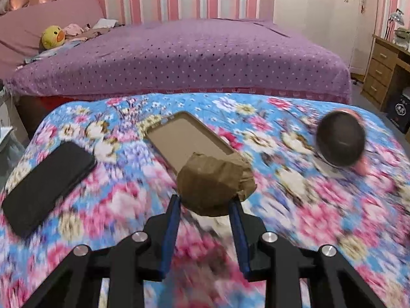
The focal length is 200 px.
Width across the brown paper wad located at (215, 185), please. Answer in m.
~0.050 m.

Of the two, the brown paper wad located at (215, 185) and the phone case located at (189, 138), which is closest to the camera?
The brown paper wad.

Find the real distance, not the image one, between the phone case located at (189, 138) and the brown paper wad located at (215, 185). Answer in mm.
~156 mm.

